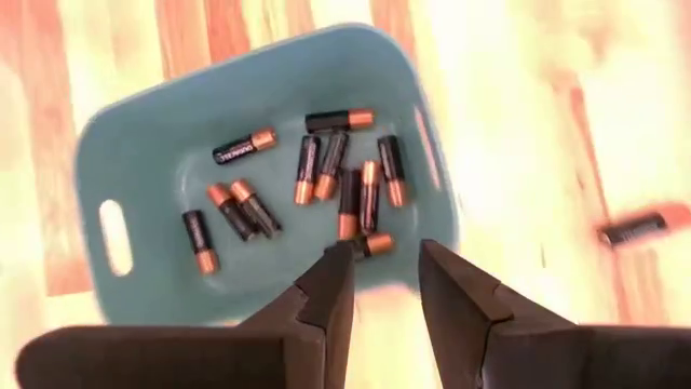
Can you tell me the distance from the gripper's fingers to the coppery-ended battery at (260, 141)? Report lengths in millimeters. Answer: 175 mm.
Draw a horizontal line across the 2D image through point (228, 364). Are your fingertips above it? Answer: Yes.
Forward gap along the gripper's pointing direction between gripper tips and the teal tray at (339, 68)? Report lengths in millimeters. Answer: 132 mm.
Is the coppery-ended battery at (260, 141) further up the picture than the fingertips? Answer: Yes.
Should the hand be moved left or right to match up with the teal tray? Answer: Left.
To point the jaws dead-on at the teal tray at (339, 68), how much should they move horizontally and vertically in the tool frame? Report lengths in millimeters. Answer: 18 mm left, then 56 mm up.
